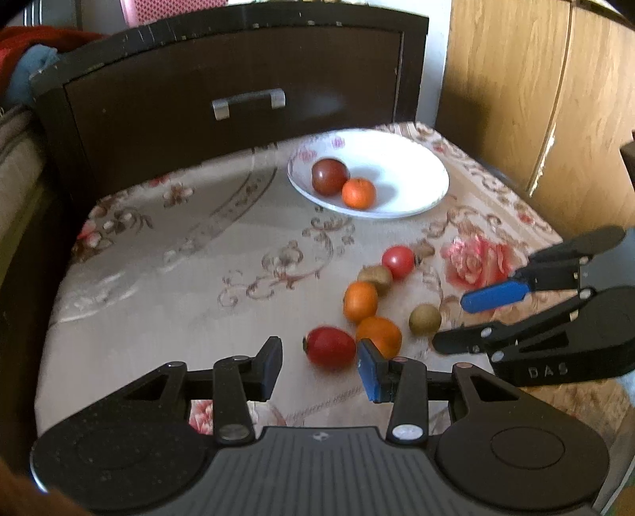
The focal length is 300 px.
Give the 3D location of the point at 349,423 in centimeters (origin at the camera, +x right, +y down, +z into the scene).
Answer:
(2.0, 9.9, 17.8)

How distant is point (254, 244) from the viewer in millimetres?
282

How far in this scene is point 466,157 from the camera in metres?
0.403

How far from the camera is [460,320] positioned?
0.227m

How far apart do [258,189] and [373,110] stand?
0.224m

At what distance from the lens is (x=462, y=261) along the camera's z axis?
10.51 inches

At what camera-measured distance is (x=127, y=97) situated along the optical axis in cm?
24.8

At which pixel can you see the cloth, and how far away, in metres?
(158,258), 0.267 metres

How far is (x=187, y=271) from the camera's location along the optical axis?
25.8 centimetres

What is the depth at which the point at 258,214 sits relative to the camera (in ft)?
1.017

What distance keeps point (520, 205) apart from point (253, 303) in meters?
0.360

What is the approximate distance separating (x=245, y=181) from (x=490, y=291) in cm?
29.7

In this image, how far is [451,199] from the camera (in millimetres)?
330

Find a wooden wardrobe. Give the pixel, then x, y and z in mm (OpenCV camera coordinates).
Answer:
[536, 99], at (567, -459, 509)

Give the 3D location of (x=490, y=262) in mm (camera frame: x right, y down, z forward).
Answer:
(174, -13, 265)

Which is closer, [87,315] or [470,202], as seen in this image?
[87,315]

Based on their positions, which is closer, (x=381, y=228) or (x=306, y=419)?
(x=306, y=419)

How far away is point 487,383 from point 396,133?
438 millimetres

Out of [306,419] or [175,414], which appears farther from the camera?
[306,419]
